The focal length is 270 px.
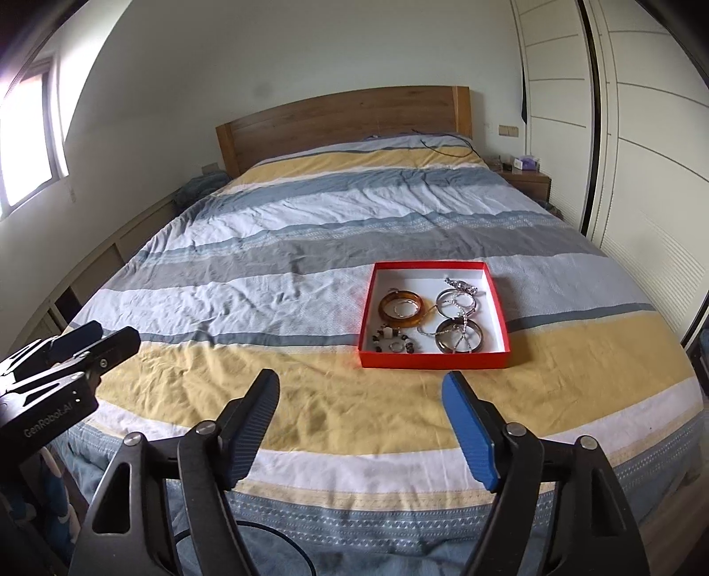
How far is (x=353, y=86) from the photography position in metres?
1.430

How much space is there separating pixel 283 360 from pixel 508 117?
2.175 m

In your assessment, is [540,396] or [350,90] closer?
[540,396]

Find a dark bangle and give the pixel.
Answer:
(475, 332)

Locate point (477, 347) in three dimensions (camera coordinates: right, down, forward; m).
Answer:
(0.163, 0.063, 0.356)

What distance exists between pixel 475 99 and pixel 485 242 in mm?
1649

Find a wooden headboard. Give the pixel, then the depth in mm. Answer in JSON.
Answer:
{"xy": [346, 114], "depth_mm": 1536}

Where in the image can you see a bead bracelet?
(395, 345)

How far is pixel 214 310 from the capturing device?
20.02 inches

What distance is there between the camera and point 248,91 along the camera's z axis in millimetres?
1416

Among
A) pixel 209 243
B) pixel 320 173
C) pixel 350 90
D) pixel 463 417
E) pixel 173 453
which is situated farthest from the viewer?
pixel 350 90

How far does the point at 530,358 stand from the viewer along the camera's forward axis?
324 millimetres

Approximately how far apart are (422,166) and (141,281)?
53.30 inches

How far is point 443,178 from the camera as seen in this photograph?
1.070m

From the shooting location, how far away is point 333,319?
1.481 ft

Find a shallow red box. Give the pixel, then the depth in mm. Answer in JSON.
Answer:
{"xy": [431, 358], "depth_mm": 333}

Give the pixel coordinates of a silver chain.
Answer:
(461, 283)

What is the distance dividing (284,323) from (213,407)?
18.9 cm

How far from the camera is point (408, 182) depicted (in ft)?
3.395

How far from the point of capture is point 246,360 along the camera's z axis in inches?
15.54

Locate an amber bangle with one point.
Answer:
(386,313)

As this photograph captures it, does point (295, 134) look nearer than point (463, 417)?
No

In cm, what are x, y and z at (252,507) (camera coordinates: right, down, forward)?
(-12.0, 22.8, 22.1)
